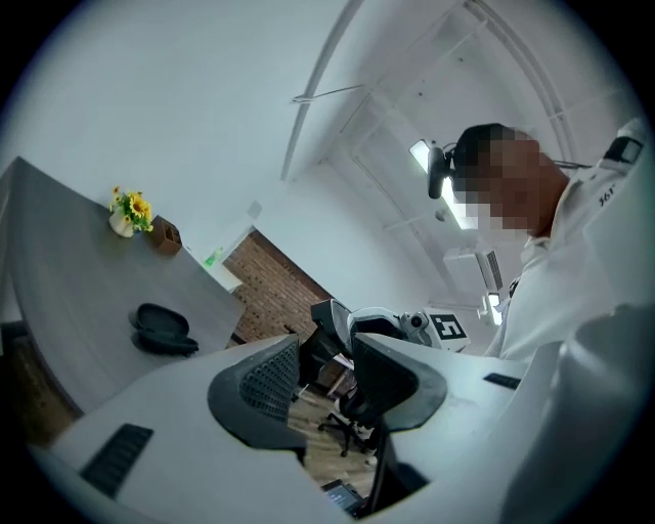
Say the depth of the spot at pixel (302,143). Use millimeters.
1406 mm

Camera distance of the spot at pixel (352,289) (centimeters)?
248 cm

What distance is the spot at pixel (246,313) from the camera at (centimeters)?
202 cm

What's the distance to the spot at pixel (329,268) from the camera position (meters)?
2.35 m

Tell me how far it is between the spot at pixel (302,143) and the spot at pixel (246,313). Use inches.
89 in

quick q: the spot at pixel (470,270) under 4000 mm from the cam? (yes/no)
yes

